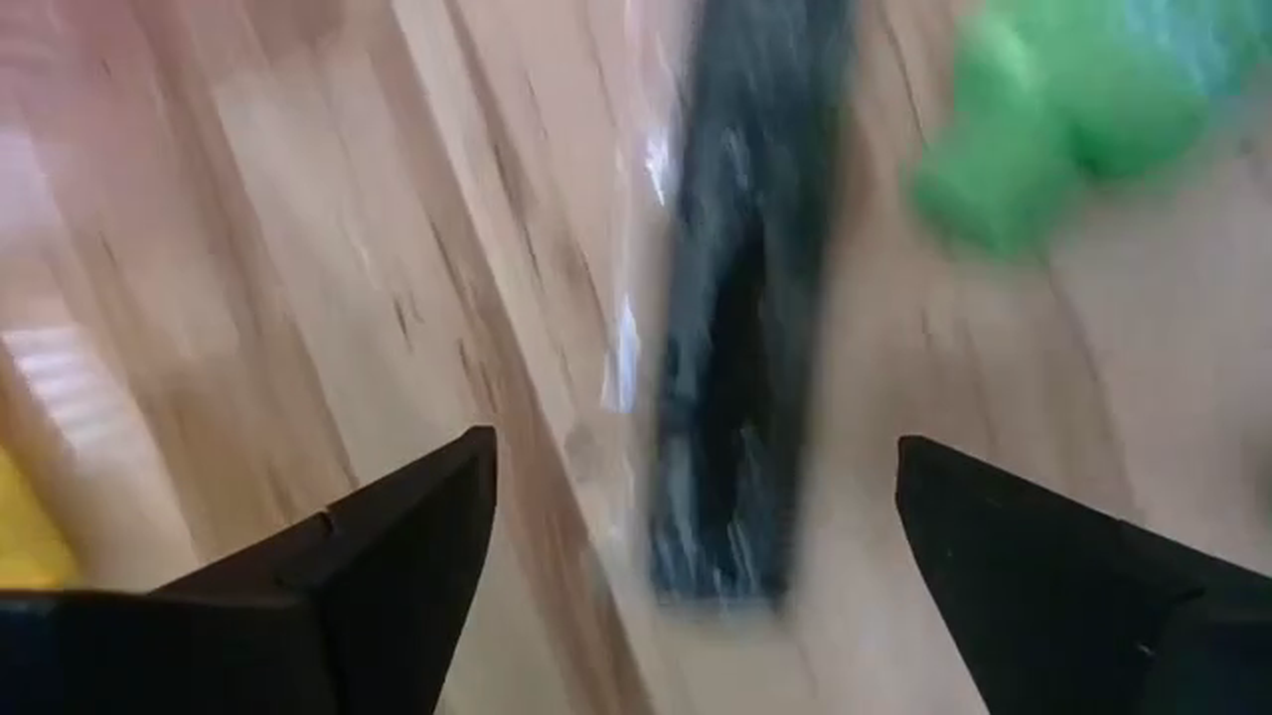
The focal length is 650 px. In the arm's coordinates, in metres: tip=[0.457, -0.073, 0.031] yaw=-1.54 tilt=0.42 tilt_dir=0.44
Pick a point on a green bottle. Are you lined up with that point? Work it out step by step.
Green bottle: at (1074, 90)
Spot straight below the gripper: (702, 472)
Error right in the image ≈ 0.052 m
Error up in the image ≈ 0.054 m
Image right, in the arm's axes = (cos(yaw), sin(yaw)) = (cos(-1.54), sin(-1.54)) = (0.031, -1.000)
Image up, in the arm's axes = (-sin(yaw), cos(yaw)) = (1.000, 0.031)
Move = error right × image right + error up × image up = 0.052 × (0.031, -1.000) + 0.054 × (1.000, 0.031) = (0.056, -0.050) m
New position = tip + move = (0.457, -0.073) + (0.056, -0.050) = (0.513, -0.123) m
Distance to move = √(0.056² + (-0.050)²) = 0.075 m
Lined up (within 0.02 m)? 0.075 ≥ 0.02, so no
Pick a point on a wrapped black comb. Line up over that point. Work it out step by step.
Wrapped black comb: at (746, 338)
Spot straight below the gripper: (702, 472)
Error right in the image ≈ 0.008 m
Error up in the image ≈ 0.024 m
Image right, in the arm's axes = (cos(yaw), sin(yaw)) = (cos(-1.54), sin(-1.54)) = (0.031, -1.000)
Image up, in the arm's axes = (-sin(yaw), cos(yaw)) = (1.000, 0.031)
Move = error right × image right + error up × image up = 0.008 × (0.031, -1.000) + 0.024 × (1.000, 0.031) = (0.024, -0.007) m
New position = tip + move = (0.457, -0.073) + (0.024, -0.007) = (0.481, -0.080) m
Distance to move = √(0.024² + (-0.007)²) = 0.025 m
Already lined up (within 0.02 m)? 0.025 ≥ 0.02, so no
